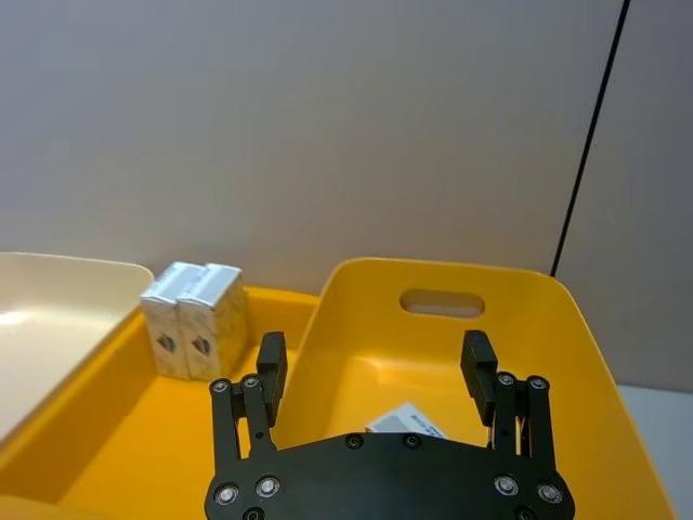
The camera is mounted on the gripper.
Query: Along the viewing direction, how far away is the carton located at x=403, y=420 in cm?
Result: 38.8
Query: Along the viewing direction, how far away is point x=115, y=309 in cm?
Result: 49.2
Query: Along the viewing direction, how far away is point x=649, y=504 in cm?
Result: 21.6
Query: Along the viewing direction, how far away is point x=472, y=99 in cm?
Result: 31.4
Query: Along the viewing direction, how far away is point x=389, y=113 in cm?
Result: 33.1
